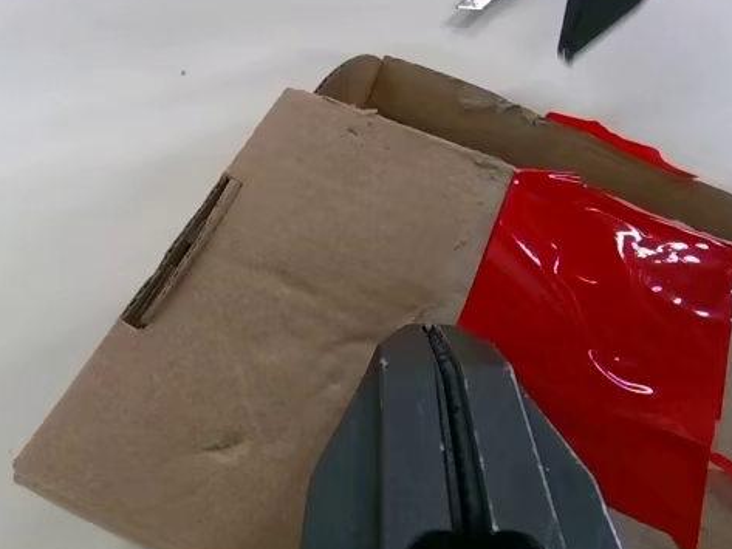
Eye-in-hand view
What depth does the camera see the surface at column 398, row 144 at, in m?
about 0.126 m

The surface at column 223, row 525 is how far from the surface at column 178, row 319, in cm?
about 3.5 cm

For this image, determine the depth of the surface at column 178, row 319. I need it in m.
about 0.104 m

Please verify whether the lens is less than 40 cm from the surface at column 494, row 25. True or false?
true

